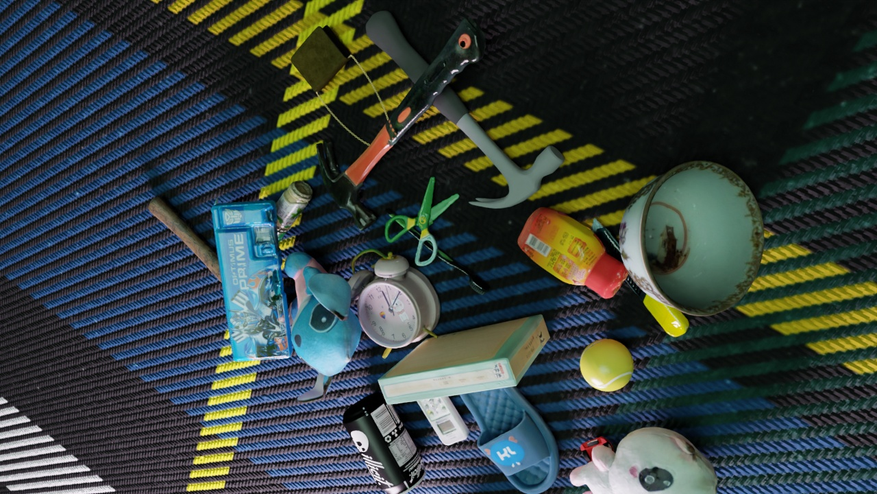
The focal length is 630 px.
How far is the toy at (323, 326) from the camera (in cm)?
93.2
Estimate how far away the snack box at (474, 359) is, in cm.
83.6
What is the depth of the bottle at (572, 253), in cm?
76.9
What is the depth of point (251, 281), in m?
0.926
